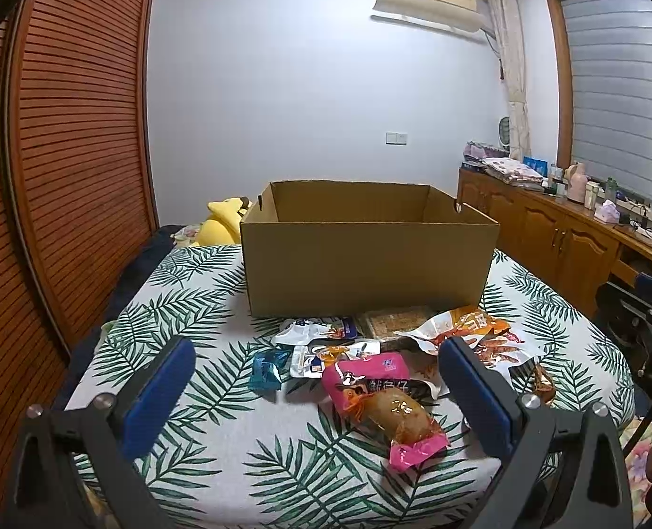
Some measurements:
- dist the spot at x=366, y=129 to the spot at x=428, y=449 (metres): 2.15
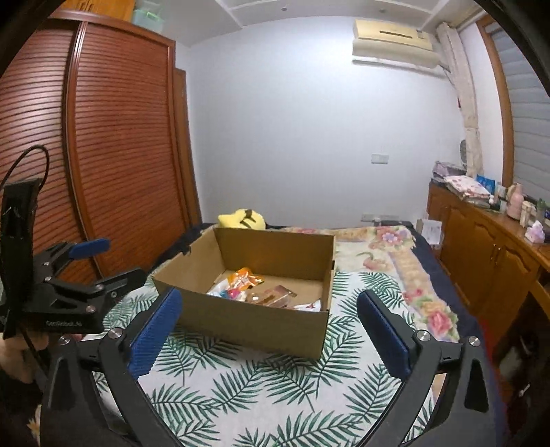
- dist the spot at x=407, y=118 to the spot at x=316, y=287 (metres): 2.01
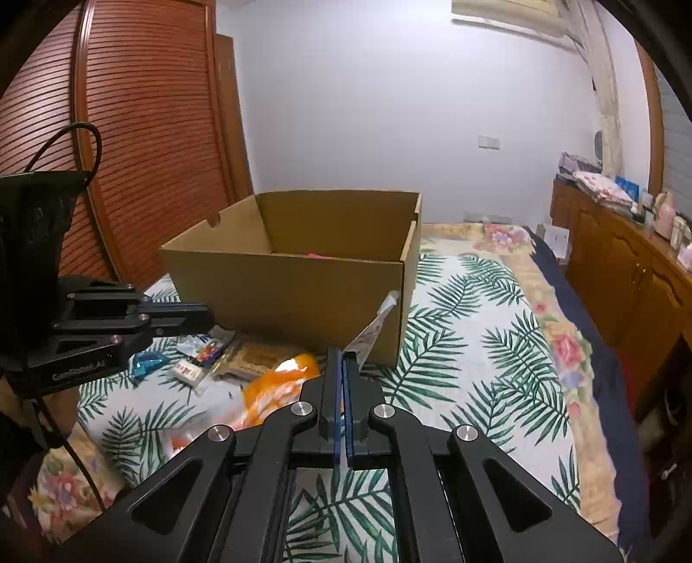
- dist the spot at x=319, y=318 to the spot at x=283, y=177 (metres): 2.15
